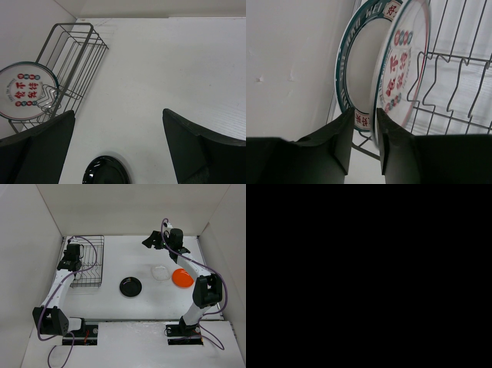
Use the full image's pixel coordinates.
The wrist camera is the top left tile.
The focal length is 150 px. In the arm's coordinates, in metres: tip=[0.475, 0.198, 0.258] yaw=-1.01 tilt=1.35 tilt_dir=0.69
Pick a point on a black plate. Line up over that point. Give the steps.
Black plate: pixel (105, 170)
Spot straight below the gripper: (177, 140)
Gap right in the image ≈ -0.187 m
Gap up in the image ≈ -0.059 m
Image right, in the arm's axes = (cos(yaw), sin(yaw)) = (cos(-1.01), sin(-1.01)) = (0.532, -0.847)
Image up, in the arm's axes = (-sin(yaw), cos(yaw)) = (0.847, 0.532)
Move = gap right × image right + gap up × image up = -0.187 × (0.532, -0.847) + (-0.059) × (0.847, 0.532) = (-0.149, 0.127) m
Target = tip + move = (0.475, 0.198) + (-0.149, 0.127) = (0.326, 0.325) m
Distance to move = √((-0.149)² + 0.127²) = 0.196 m
Lined up before moving (within 0.02 m)? 0.196 ≥ 0.02, so no
